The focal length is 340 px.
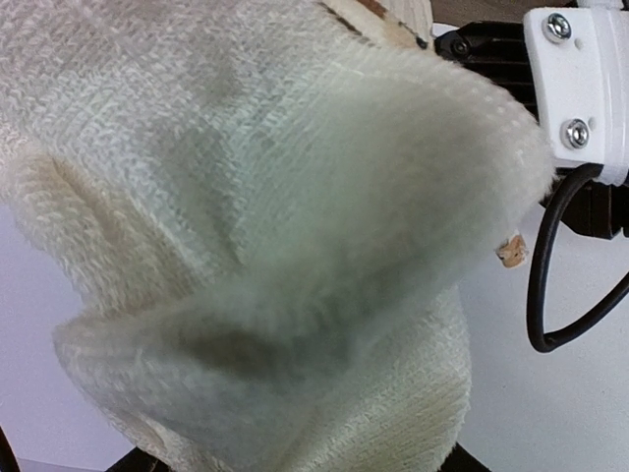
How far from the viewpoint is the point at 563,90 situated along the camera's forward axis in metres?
0.060

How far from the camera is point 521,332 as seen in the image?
0.248 metres

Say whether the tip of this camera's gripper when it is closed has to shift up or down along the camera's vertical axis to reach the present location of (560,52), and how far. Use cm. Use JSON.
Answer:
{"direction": "up", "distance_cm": 9.7}

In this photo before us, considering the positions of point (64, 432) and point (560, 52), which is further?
point (64, 432)

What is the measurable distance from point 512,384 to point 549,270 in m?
0.108

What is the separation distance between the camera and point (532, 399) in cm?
21.9

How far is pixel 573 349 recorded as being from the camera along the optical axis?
198 mm

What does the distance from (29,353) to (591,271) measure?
0.704 metres

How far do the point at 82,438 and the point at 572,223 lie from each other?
0.738 m

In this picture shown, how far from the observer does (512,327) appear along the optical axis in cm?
25.8

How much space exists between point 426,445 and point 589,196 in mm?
116

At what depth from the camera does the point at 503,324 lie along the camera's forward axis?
0.877 feet

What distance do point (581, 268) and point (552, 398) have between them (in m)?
0.111

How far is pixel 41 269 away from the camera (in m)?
0.368

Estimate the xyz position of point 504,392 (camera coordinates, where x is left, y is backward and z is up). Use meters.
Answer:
(-0.185, -0.247, -0.150)

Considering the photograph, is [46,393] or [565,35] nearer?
[565,35]

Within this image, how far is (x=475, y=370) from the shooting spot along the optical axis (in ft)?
0.932

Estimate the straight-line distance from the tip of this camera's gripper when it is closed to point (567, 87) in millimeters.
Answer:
115

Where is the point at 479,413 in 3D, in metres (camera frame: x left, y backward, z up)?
(-0.171, -0.265, -0.180)

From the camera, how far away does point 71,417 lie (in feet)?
1.400

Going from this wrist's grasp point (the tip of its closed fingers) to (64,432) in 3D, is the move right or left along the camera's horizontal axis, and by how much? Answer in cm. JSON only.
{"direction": "left", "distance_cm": 44.2}

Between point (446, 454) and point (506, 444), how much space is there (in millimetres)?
279

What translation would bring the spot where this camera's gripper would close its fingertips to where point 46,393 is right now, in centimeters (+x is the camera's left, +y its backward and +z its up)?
(43.6, -30.6, -22.2)

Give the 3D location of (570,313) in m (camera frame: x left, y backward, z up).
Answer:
(-0.217, -0.208, -0.067)
